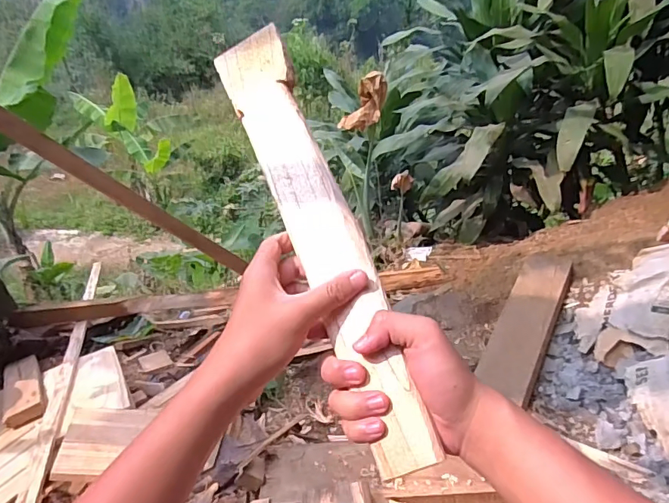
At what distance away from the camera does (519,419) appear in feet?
1.07

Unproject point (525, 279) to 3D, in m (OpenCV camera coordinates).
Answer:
(0.506, 0.075, 1.261)

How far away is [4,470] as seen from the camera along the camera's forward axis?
0.95m

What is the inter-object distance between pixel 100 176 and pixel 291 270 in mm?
862

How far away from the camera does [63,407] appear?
108.5cm

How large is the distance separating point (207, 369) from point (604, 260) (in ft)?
4.28

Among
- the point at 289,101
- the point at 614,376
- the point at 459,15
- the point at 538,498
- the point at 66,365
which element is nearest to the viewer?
the point at 538,498

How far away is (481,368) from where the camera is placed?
104.7 cm

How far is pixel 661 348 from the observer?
967 mm

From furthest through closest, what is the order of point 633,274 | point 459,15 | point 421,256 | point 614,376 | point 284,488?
1. point 459,15
2. point 421,256
3. point 633,274
4. point 614,376
5. point 284,488

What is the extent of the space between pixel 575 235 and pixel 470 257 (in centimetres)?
39.8

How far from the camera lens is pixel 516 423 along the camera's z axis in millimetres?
325

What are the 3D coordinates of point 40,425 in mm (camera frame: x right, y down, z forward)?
(-642, 379, 1039)

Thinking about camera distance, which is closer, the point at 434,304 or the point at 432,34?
the point at 434,304

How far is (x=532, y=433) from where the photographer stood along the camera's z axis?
321 millimetres

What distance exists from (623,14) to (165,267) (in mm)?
2236

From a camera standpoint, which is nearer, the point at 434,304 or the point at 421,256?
the point at 434,304

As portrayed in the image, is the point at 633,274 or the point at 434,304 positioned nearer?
the point at 633,274

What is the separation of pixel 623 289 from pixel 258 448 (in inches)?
34.96

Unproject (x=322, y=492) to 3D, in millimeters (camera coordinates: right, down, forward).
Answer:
(-19, 385, 763)

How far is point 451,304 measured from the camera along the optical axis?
132.6cm

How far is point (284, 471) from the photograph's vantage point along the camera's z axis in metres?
0.92

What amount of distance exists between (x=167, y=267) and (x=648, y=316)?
2000 millimetres
